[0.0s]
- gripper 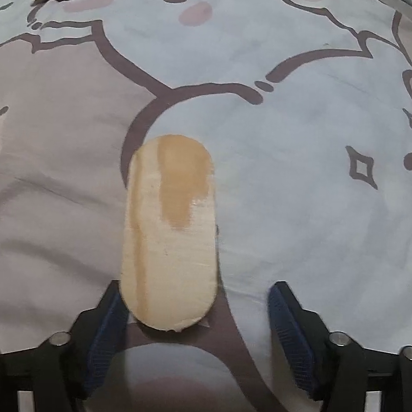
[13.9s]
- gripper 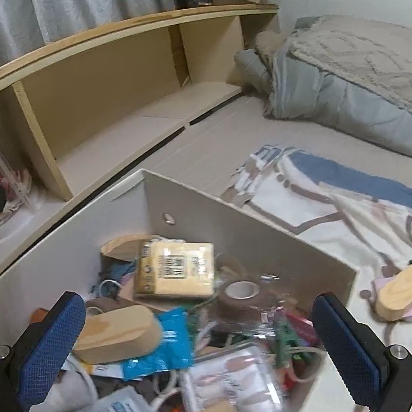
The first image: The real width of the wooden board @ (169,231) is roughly 3.8cm.
